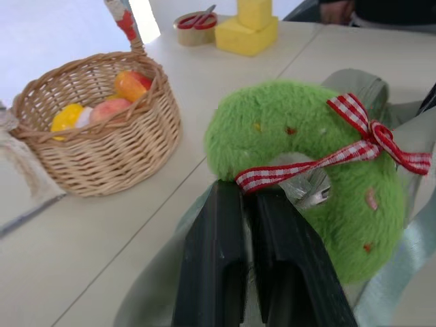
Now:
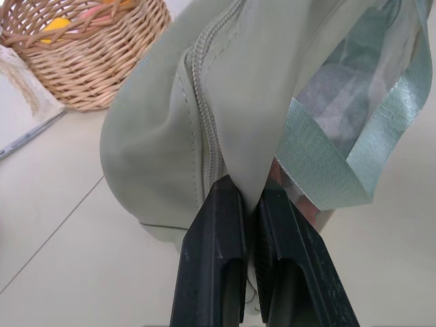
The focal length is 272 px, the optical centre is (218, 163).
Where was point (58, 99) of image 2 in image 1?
[60, 184]
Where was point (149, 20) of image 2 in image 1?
[160, 118]
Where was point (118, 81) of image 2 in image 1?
[123, 173]
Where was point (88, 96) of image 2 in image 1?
[91, 184]
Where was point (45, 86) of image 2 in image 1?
[50, 173]
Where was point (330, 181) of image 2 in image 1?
out of view
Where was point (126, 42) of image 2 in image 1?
[136, 140]
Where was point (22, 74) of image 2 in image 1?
[29, 162]
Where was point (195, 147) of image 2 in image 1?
out of view
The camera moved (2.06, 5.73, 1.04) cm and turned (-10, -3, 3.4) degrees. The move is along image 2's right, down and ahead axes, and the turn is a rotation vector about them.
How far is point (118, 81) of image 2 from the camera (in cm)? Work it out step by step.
Same point in image 1: (123, 173)
Lens distortion: small
Corrected for the turn = (123, 173) rotated by (10, 3, -3.4) degrees = (137, 131)
Shift in y = 131 − 81 = 50 px
Pixels from centre = 131 − 163 = -32 px
Depth = (focal length × move down − pixels from centre × move ahead) / shift = (272 × 5.73 − (-32) × 1.04) / 50 = (1558.56 − (-33.28)) / 50 = 1591.84 / 50 = 31.8 cm
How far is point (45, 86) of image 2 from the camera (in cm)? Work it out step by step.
Same point in image 1: (50, 173)
Lens distortion: small
Corrected for the turn = (50, 173) rotated by (10, 3, -3.4) degrees = (68, 135)
Shift in y = 135 − 86 = 49 px
Pixels from centre = 135 − 163 = -28 px
Depth = (focal length × move down − pixels from centre × move ahead) / shift = (272 × 5.73 − (-28) × 1.04) / 49 = (1558.56 − (-29.12)) / 49 = 1587.68 / 49 = 32.4 cm
